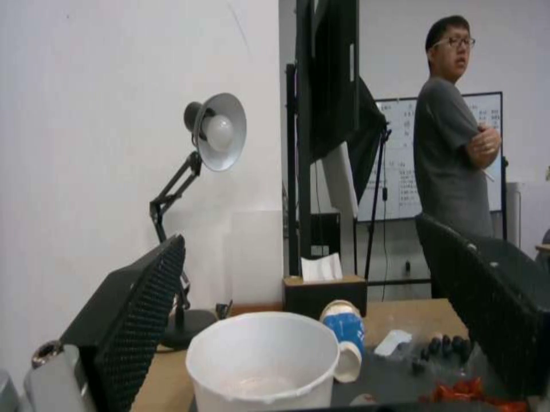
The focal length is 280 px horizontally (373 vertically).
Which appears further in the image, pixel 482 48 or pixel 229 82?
pixel 482 48

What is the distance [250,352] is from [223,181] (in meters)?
0.441

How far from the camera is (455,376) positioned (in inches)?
19.31

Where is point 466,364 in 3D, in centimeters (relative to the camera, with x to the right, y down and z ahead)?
(34.7, 21.1, 50.6)

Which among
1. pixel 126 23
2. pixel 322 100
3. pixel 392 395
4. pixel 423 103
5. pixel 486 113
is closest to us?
pixel 392 395

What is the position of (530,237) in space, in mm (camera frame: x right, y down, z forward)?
(2430, 186, 2640)

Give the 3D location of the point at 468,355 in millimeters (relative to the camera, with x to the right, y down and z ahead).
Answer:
(378, 213, 543)

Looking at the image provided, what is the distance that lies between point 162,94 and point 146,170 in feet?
0.573

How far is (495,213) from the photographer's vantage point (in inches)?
109.81

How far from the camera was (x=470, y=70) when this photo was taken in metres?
2.751

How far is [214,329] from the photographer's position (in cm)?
46.7

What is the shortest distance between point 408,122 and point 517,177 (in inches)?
47.29

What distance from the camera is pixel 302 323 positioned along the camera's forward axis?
1.596 feet

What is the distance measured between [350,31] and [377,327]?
611 mm

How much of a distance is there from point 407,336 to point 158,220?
65.4cm

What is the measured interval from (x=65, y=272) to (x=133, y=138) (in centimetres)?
37.1

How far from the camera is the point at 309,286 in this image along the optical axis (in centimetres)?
73.9

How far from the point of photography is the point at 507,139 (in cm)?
275.8

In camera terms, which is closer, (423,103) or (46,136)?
(46,136)

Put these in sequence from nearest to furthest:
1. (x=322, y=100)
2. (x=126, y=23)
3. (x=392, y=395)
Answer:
(x=392, y=395)
(x=126, y=23)
(x=322, y=100)

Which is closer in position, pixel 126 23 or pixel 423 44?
pixel 126 23

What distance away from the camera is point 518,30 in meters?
2.727

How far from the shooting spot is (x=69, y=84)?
803 millimetres
